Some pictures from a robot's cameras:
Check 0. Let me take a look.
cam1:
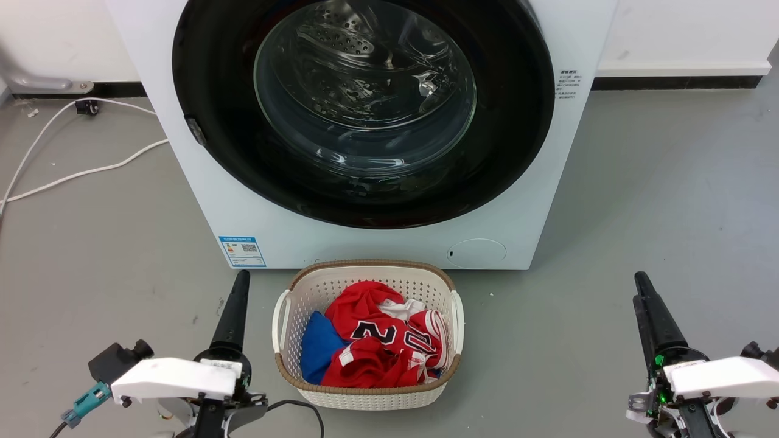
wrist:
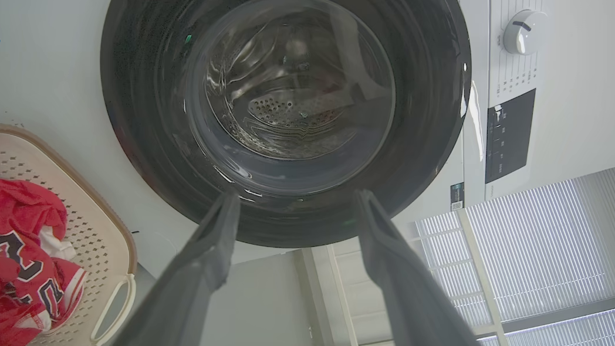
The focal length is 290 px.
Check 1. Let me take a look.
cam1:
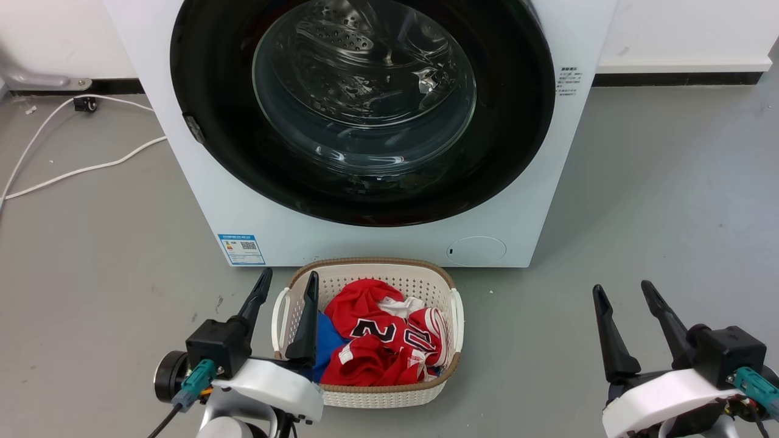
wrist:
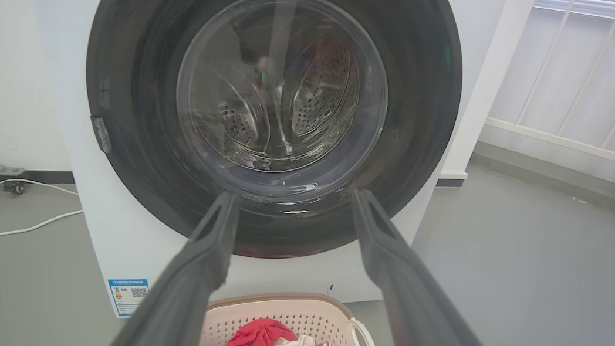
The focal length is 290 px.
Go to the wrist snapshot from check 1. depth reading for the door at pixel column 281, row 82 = 45 cm.
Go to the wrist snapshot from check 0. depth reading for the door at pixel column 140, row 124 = 41 cm.
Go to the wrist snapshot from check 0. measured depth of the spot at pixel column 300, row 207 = 51 cm.
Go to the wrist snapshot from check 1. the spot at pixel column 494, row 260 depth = 92 cm.
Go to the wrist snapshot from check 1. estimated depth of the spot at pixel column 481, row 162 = 164 cm.
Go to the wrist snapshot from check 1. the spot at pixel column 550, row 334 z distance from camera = 69 cm.
